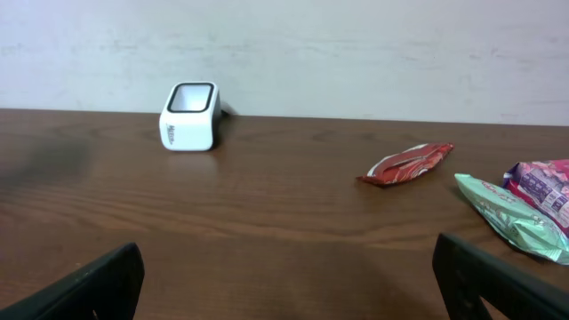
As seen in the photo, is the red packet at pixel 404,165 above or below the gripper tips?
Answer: Above.
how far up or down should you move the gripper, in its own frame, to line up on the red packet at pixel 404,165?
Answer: Down: 10.5 cm.
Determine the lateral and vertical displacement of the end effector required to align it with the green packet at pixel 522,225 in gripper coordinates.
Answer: Right: 23.0 cm and down: 10.1 cm.
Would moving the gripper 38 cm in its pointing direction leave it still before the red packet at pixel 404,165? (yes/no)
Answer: No.
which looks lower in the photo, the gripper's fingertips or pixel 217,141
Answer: The gripper's fingertips.
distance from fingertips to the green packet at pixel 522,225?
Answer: 29.4 cm.
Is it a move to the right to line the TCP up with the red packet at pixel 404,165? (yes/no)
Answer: Yes.
